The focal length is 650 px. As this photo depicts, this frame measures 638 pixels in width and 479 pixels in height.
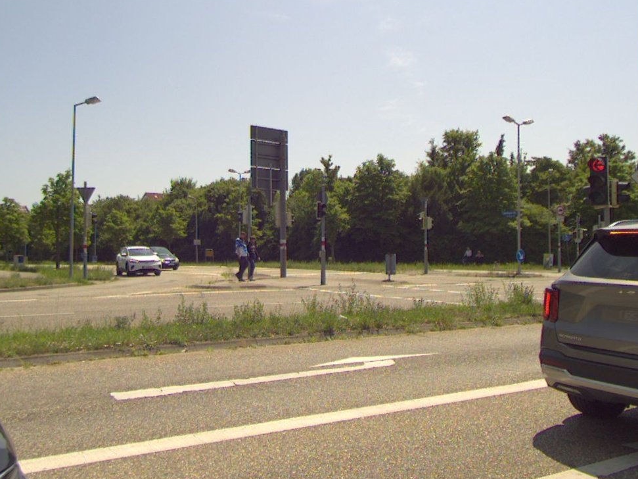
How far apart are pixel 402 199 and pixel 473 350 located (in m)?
55.2

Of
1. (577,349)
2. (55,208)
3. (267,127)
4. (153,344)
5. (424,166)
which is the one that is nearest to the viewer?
(577,349)

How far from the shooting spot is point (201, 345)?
865cm

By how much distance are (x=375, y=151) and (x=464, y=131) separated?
11.3 meters

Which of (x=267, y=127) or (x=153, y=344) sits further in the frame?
(x=267, y=127)

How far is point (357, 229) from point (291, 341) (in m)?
53.7

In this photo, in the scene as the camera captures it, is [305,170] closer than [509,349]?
No

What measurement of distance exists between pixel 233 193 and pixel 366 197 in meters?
13.7

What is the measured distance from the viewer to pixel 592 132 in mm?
70122

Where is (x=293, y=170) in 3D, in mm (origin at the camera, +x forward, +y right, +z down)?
(79885, -3258, -8152)

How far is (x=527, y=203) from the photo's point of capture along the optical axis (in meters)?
60.1

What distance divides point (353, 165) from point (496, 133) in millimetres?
16611

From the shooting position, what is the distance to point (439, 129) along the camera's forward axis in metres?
72.0

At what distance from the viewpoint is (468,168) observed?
60688 mm

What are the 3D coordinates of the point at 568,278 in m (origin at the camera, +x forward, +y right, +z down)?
(5.28, 1.91, 0.29)

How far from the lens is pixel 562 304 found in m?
5.28

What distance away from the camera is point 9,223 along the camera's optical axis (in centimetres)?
4940

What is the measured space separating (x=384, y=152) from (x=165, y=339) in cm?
5716

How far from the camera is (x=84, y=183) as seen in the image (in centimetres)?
2766

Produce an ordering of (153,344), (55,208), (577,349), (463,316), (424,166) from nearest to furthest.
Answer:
(577,349), (153,344), (463,316), (55,208), (424,166)

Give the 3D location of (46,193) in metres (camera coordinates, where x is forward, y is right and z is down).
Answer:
(40.21, -17.67, -2.86)

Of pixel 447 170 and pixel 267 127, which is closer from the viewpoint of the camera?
pixel 267 127

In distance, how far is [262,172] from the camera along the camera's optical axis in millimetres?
29776
